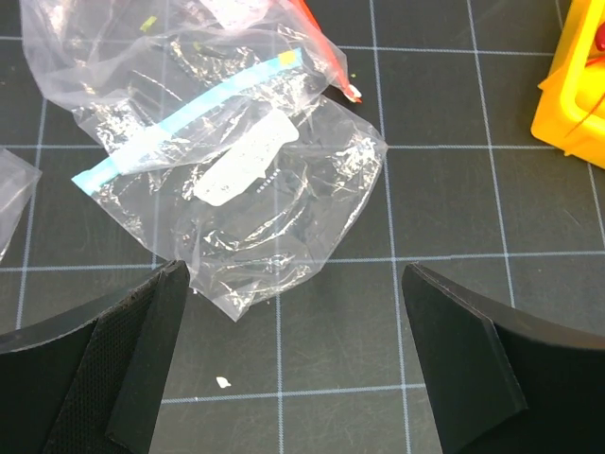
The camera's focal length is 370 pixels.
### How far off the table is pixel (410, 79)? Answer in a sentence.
Its height is 0.0 cm.

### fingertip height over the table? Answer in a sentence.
The tips are 17.2 cm up.

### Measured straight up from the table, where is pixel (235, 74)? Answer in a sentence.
It's 1.8 cm up.

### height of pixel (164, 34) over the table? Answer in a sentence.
It's 3.0 cm up.

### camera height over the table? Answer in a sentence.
The camera is at 32.2 cm.

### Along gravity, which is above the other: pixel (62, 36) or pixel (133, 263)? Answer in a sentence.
Pixel (62, 36) is higher.

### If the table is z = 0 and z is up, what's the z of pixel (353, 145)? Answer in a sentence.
Its height is 2.8 cm.

